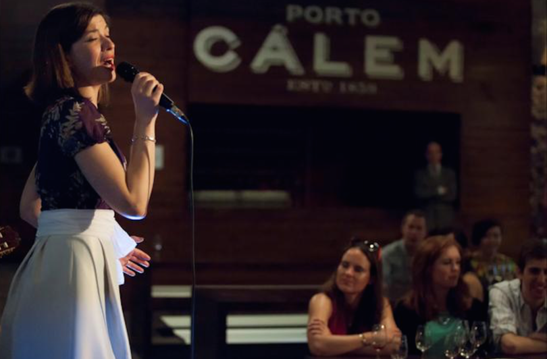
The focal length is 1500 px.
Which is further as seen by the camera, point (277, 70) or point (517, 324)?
point (277, 70)

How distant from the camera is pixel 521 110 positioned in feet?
43.4

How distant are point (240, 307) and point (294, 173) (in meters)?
6.76

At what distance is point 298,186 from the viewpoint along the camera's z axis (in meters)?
13.7

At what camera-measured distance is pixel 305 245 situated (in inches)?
484

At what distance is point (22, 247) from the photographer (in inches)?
430

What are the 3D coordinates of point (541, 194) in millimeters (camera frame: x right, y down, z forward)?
(2393, 135, 13397)

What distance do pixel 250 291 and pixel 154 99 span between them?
4474 mm

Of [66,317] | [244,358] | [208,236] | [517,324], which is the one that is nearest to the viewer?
[66,317]

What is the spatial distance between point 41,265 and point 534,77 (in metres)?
10.7

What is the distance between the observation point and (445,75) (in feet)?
42.1

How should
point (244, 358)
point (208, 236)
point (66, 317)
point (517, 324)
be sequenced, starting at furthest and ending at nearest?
point (208, 236) → point (244, 358) → point (517, 324) → point (66, 317)

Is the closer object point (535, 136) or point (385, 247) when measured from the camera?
point (385, 247)

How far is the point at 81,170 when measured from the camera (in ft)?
9.85

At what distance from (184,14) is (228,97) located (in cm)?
76

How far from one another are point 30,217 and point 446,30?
31.8 feet

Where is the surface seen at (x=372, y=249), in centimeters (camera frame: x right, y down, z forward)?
(40, 29, 614)

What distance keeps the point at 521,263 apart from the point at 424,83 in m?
6.55

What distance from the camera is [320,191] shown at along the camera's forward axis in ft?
45.1

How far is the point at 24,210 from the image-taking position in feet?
11.1

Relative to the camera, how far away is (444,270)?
614cm

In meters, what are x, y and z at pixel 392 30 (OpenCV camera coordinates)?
(0.99, -1.25, 12.56)
